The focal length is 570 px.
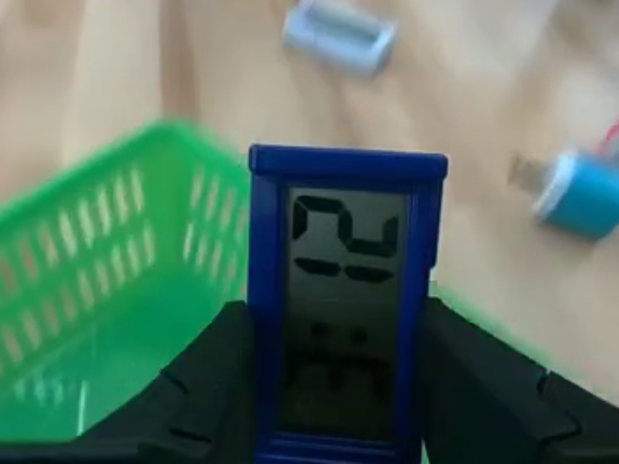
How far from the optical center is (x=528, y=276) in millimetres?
247

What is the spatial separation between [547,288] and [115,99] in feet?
0.721

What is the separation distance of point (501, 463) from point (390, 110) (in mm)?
262

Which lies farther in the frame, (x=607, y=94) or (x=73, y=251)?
(x=607, y=94)

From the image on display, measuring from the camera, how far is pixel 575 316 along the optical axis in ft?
0.776

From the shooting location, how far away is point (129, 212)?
0.180 metres

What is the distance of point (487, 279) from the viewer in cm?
24.2

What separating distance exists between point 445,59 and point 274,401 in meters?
0.311

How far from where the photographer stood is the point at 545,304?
23.8 cm

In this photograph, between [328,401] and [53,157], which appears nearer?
[328,401]

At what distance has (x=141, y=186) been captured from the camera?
180 mm

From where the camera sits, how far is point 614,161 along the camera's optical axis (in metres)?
0.309

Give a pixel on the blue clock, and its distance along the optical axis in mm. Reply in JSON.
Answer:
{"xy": [346, 332], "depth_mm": 95}

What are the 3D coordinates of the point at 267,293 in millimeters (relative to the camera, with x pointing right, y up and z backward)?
(-7, -10, -94)

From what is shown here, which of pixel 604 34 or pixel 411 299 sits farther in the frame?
pixel 604 34

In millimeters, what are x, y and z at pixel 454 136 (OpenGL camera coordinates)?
(77, 51, -307)

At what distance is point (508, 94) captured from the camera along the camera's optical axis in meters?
0.345
